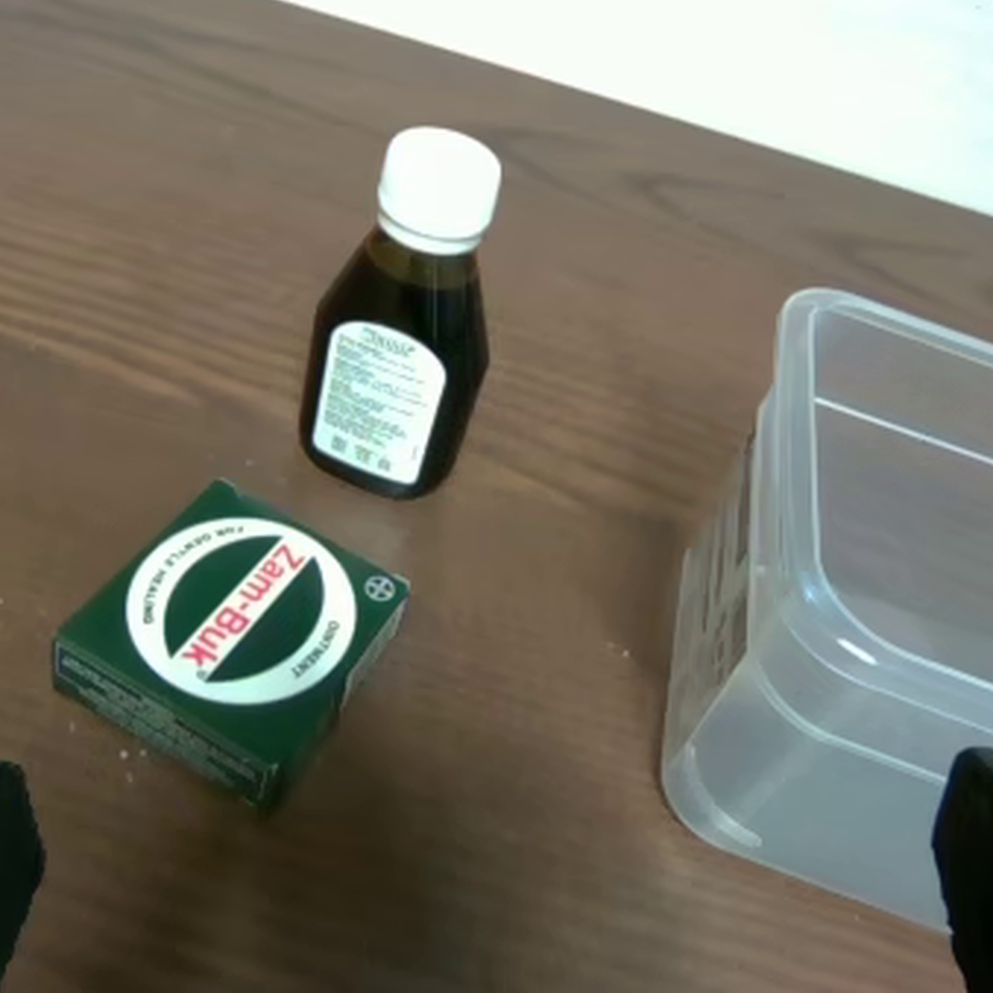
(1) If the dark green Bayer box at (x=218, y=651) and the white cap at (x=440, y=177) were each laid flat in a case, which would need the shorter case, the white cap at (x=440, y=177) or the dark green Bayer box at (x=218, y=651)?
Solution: the white cap
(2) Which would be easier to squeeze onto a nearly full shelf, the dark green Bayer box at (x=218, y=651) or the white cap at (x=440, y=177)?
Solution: the white cap
